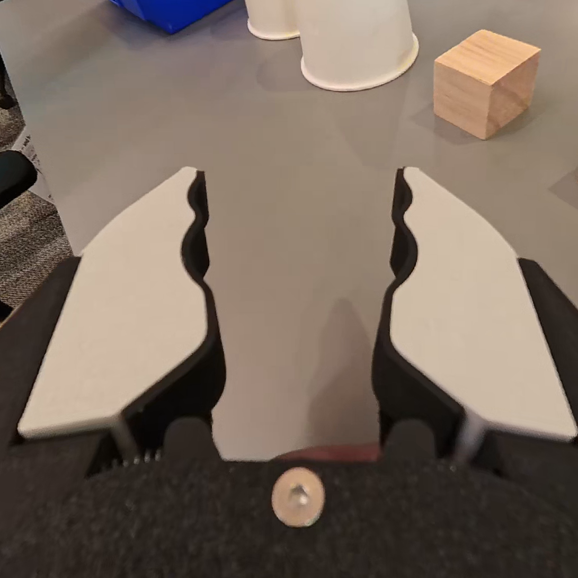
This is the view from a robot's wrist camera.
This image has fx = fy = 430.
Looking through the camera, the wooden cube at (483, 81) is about 19.8 cm away.
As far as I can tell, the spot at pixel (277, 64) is 31.7 cm from the camera.
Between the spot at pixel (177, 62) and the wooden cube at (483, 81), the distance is 27.6 cm.
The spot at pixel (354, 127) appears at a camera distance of 25.9 cm.
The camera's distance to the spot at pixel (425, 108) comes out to 25.2 cm.
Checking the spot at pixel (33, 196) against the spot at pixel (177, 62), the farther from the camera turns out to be the spot at pixel (33, 196).
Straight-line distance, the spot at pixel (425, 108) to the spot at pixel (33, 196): 167.7 cm.
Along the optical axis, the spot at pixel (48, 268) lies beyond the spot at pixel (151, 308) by 125.9 cm.
